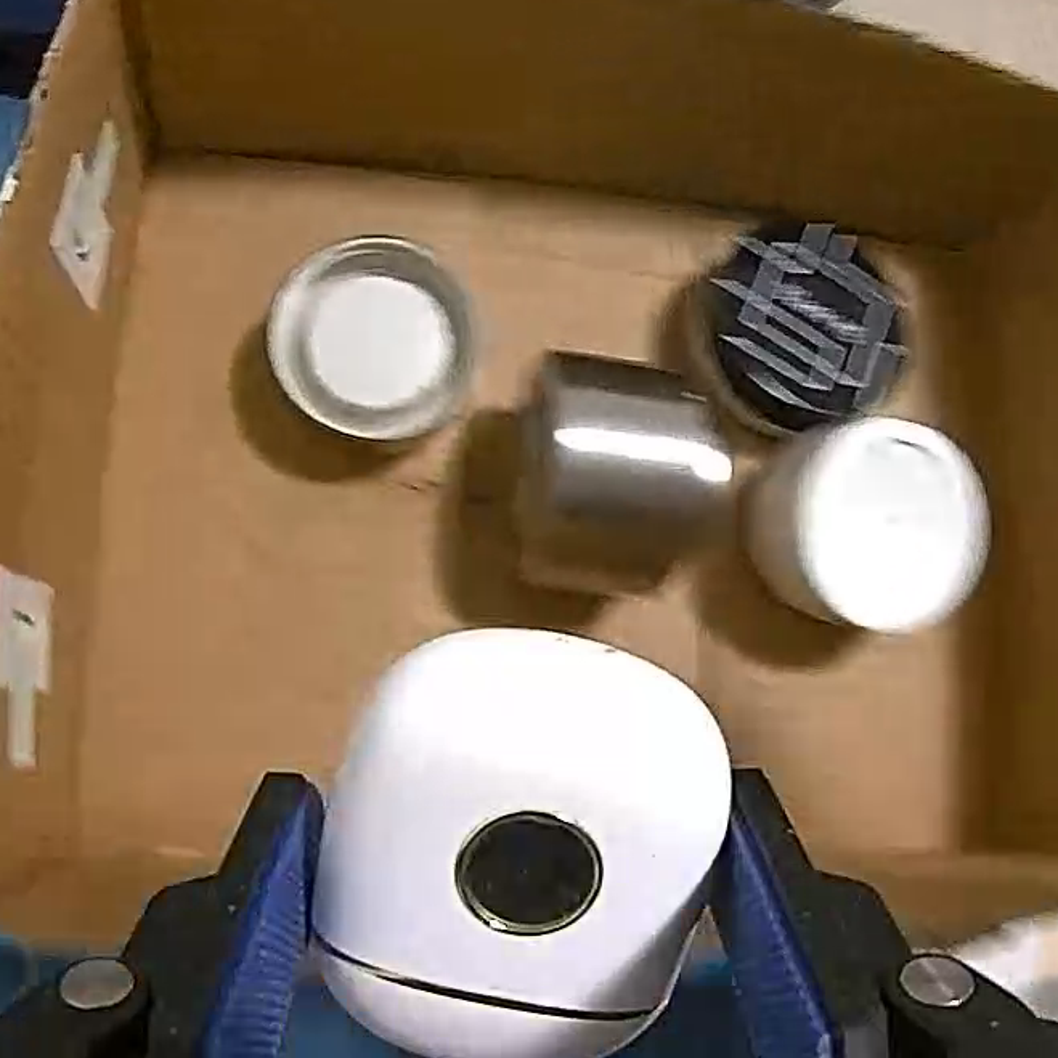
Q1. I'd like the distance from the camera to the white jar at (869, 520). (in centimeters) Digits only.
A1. 28.3

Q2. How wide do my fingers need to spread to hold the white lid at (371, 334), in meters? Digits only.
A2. 0.060

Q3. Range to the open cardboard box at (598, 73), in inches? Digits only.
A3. 10.8

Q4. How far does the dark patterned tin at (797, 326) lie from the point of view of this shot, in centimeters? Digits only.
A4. 30.5

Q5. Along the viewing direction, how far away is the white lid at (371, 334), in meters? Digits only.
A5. 0.285

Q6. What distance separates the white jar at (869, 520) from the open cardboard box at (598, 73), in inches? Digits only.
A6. 6.2

